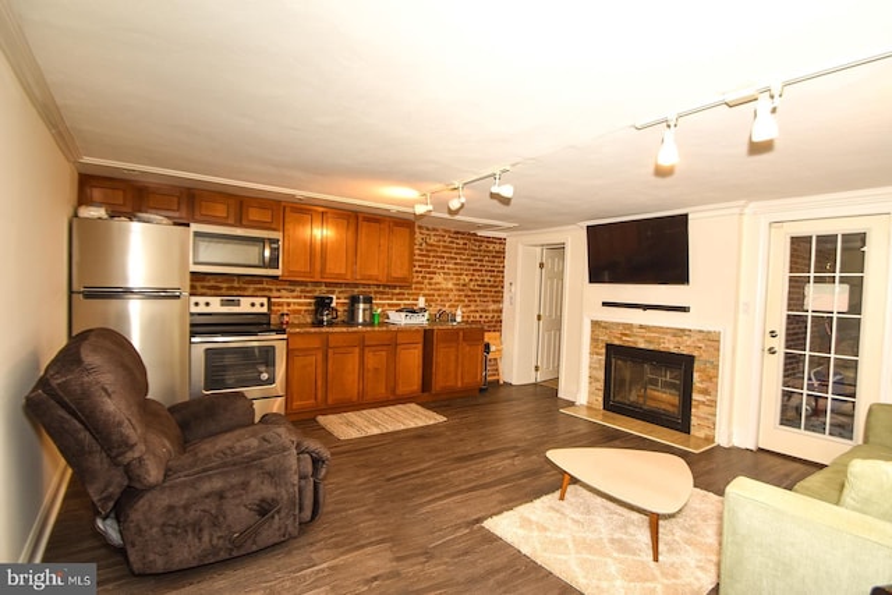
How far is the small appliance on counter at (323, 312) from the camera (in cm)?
493.0
